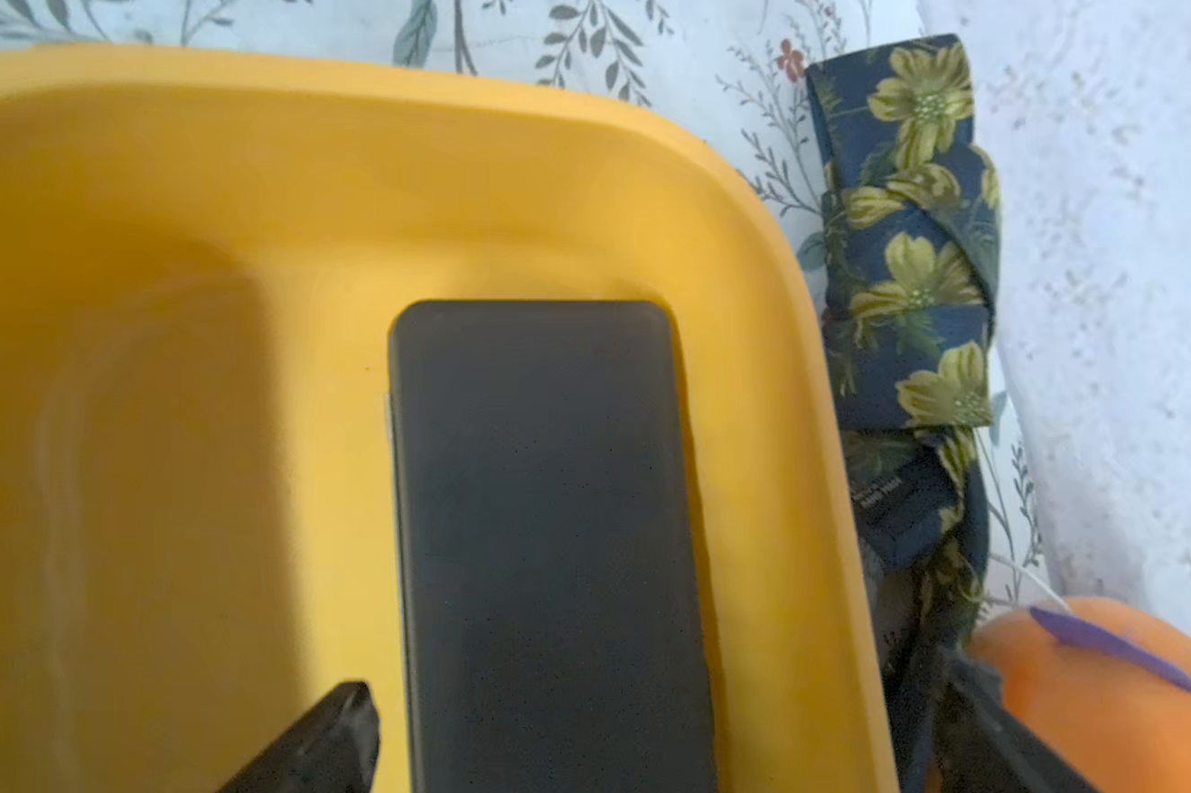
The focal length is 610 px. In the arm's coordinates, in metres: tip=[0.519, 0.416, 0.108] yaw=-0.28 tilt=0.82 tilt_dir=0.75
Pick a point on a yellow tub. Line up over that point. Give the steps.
Yellow tub: at (117, 247)
Spot straight below the gripper: (556, 656)
Gap right in the picture ≈ -0.089 m
Gap up in the picture ≈ 0.074 m
Picture right, in the arm's axes = (cos(yaw), sin(yaw)) = (cos(-0.28), sin(-0.28)) = (0.961, -0.276)
Picture up, in the arm's axes = (-sin(yaw), cos(yaw)) = (0.276, 0.961)
Move = gap right × picture right + gap up × picture up = -0.089 × (0.961, -0.276) + 0.074 × (0.276, 0.961) = (-0.065, 0.096) m
New position = tip + move = (0.519, 0.416) + (-0.065, 0.096) = (0.454, 0.512) m
Distance to move = √((-0.065)² + 0.096²) = 0.116 m
Lined up already (within 0.02 m)? 0.116 ≥ 0.02, so no
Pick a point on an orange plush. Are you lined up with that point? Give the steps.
Orange plush: at (1190, 760)
Spot straight below the gripper: (556, 656)
Gap right in the picture ≈ 0.145 m
Gap up in the picture ≈ -0.026 m
Picture right, in the arm's axes = (cos(yaw), sin(yaw)) = (cos(-0.28), sin(-0.28)) = (0.961, -0.276)
Picture up, in the arm's axes = (-sin(yaw), cos(yaw)) = (0.276, 0.961)
Move = gap right × picture right + gap up × picture up = 0.145 × (0.961, -0.276) + (-0.026) × (0.276, 0.961) = (0.132, -0.065) m
New position = tip + move = (0.519, 0.416) + (0.132, -0.065) = (0.651, 0.351) m
Distance to move = √(0.132² + (-0.065)²) = 0.147 m
Lined up (within 0.02 m)? 0.147 ≥ 0.02, so no
